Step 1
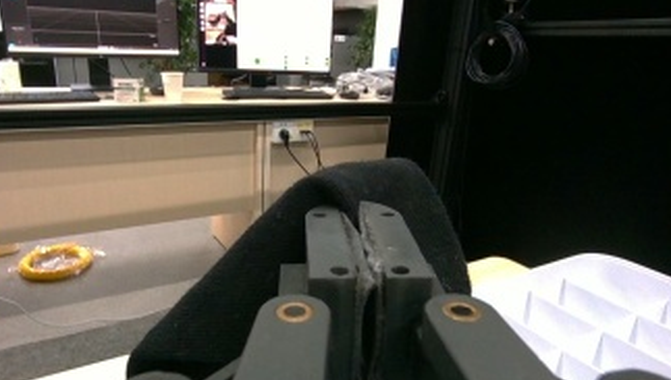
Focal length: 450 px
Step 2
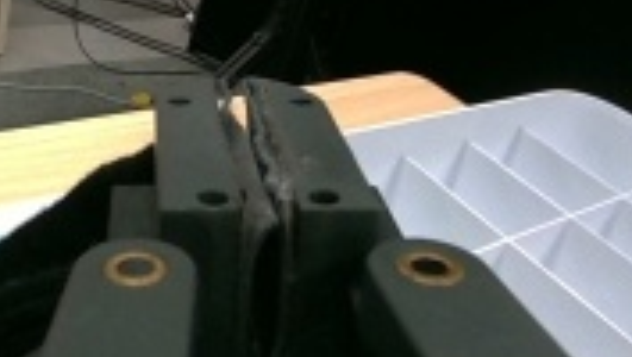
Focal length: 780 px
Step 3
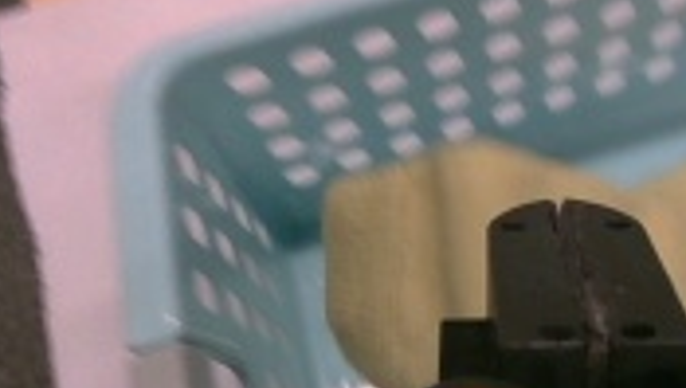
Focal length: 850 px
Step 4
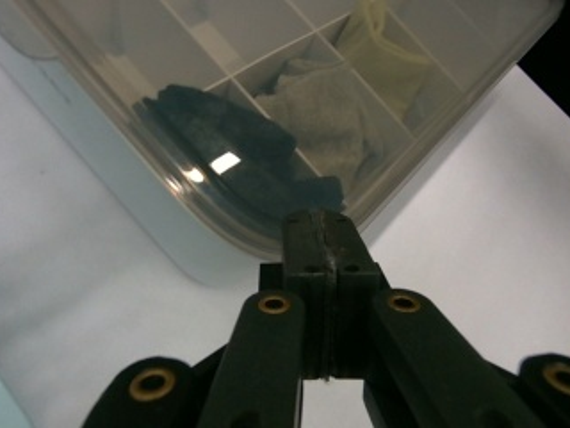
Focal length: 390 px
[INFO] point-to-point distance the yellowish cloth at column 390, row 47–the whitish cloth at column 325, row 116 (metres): 0.06
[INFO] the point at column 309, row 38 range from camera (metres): 0.19
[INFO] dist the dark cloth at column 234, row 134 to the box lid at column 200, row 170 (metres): 0.03
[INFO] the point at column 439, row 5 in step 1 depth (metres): 1.34
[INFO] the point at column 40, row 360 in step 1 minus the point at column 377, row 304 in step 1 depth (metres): 1.21
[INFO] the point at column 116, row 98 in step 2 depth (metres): 1.73
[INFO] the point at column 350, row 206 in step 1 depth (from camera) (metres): 0.12
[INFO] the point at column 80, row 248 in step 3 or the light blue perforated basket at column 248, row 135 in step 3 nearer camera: light blue perforated basket at column 248, row 135 in step 3
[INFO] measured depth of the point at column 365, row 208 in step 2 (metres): 0.08
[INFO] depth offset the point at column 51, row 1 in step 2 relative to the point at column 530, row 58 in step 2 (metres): 0.65
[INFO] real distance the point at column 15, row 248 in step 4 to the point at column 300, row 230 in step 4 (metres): 0.13
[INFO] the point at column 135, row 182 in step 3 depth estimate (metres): 0.18
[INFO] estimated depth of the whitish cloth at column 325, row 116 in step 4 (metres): 0.18
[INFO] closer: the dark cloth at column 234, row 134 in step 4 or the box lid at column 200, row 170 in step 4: box lid
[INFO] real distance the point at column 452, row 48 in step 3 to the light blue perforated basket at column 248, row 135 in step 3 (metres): 0.06
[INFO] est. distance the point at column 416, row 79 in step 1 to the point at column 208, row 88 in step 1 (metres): 0.90
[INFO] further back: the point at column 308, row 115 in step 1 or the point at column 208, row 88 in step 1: point at column 208, row 88 in step 1
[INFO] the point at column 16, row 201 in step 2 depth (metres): 0.43
